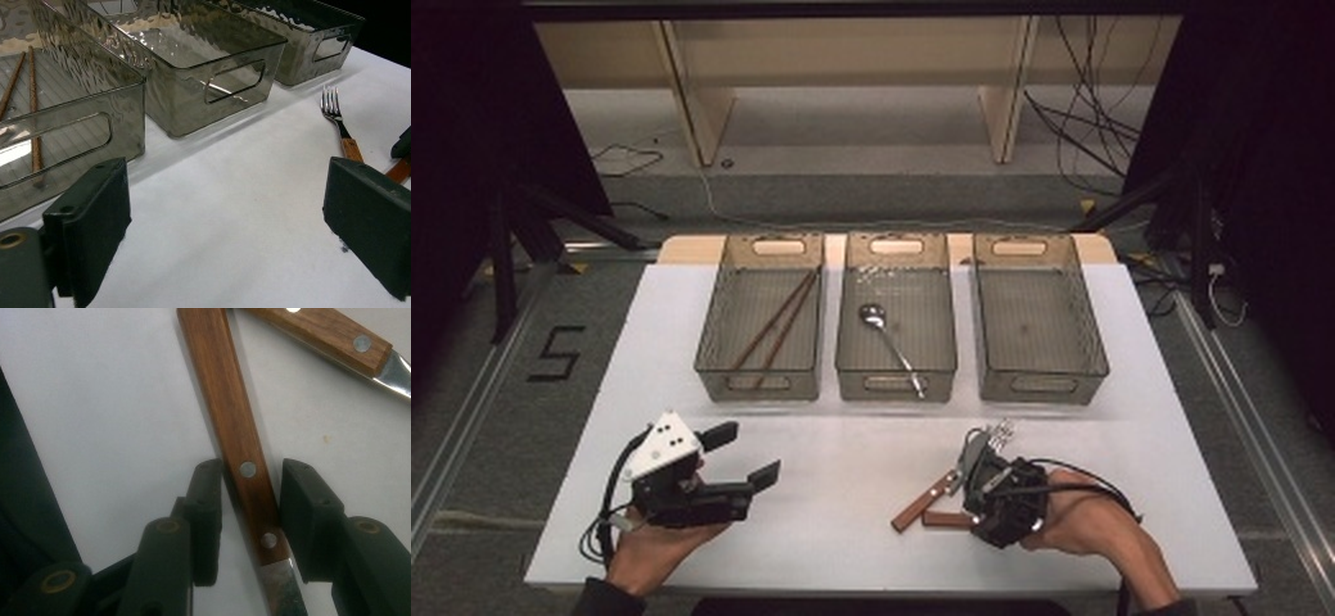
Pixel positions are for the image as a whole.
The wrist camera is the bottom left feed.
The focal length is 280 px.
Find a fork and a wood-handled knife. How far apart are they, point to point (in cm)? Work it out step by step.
Fork: pixel (366, 357), depth ≈ 9.4 cm
Wood-handled knife: pixel (231, 417), depth ≈ 9.9 cm
Gap across the image ≈ 5.0 cm
Depth gap = 9.9 - 9.4 = 0.5 cm
Total distance = √(gap across the image² + depth gap²) = √(5.0² + 0.5²) = 5.0 cm
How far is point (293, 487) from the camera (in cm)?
8.1
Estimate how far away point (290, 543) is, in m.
0.083
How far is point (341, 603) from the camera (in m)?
0.066
